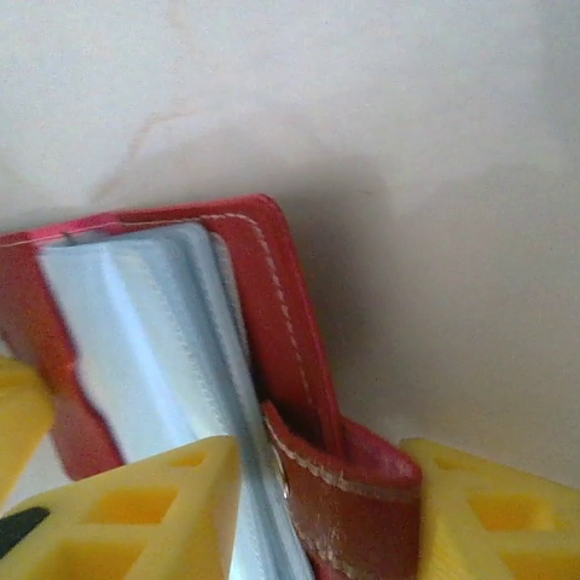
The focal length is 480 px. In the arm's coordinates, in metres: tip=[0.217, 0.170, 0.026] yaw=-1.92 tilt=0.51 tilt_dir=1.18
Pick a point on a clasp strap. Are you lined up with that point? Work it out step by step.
Clasp strap: pixel (352, 496)
Spot straight below the gripper: (319, 459)
Gap right in the picture ≈ 0.013 m
Gap up in the picture ≈ 0.011 m, after correcting for the viewing angle (in raw pixels, the point is below the landing spot)
Picture right, in the arm's axes = (cos(yaw), sin(yaw)) = (cos(-1.92), sin(-1.92)) = (-0.342, -0.940)
Picture up, in the arm's axes = (-sin(yaw), cos(yaw)) = (0.940, -0.342)
Move = gap right × picture right + gap up × picture up = 0.013 × (-0.342, -0.940) + 0.011 × (0.940, -0.342) = (0.006, -0.016) m
Target = tip + move = (0.217, 0.170) + (0.006, -0.016) = (0.223, 0.154) m
Distance to move = √(0.006² + (-0.016)²) = 0.017 m
Lined up (within 0.02 m)? 0.017 < 0.02, so yes
